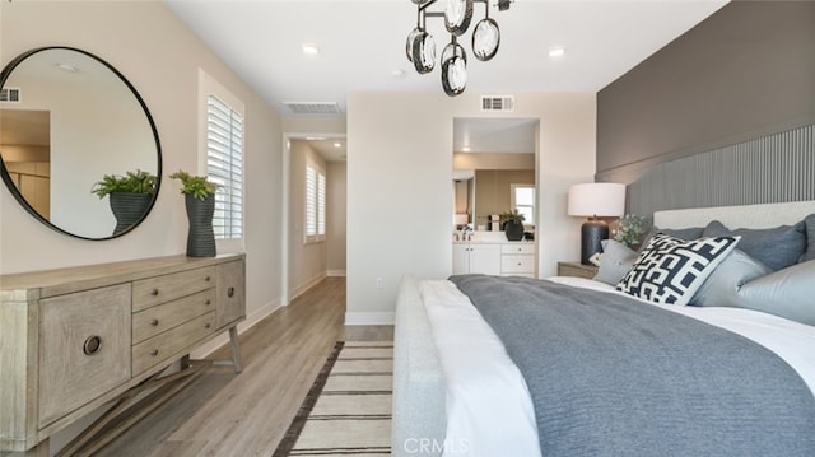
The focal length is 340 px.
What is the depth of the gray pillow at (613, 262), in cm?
233.6
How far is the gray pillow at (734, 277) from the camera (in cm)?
160.4
